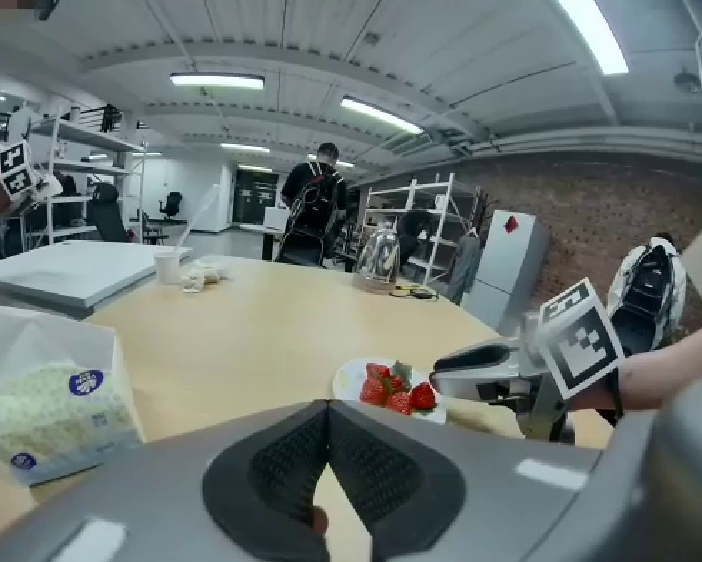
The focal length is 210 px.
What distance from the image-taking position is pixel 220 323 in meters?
0.333

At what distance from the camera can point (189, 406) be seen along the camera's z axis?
166 mm

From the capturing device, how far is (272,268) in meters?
0.750

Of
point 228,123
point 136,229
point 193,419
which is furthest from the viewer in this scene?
point 228,123

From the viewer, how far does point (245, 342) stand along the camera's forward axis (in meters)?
0.303

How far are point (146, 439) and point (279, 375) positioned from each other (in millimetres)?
170

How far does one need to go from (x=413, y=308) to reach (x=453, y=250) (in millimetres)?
3313

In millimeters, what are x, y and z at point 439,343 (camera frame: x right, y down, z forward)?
(199, 137, 457)

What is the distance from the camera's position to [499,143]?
7.772 feet

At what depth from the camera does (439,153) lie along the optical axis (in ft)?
11.888

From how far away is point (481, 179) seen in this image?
120.09 inches

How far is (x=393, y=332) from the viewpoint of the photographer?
46.5 cm

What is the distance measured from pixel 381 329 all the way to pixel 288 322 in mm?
202

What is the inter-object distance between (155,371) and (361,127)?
15.579 feet

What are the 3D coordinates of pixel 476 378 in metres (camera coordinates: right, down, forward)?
(0.129, 0.095, 0.192)

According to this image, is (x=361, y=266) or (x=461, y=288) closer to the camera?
(x=361, y=266)

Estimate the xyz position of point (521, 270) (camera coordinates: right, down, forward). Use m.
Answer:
(1.773, -0.129, 1.989)

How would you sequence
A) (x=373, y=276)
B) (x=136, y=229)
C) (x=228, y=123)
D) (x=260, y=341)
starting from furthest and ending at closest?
(x=228, y=123) → (x=136, y=229) → (x=373, y=276) → (x=260, y=341)

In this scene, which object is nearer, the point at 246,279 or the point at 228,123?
the point at 246,279

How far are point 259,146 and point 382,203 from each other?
10.696ft

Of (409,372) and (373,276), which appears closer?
(409,372)

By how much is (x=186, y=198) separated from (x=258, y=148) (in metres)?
2.392

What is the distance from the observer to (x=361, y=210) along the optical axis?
5.096 meters
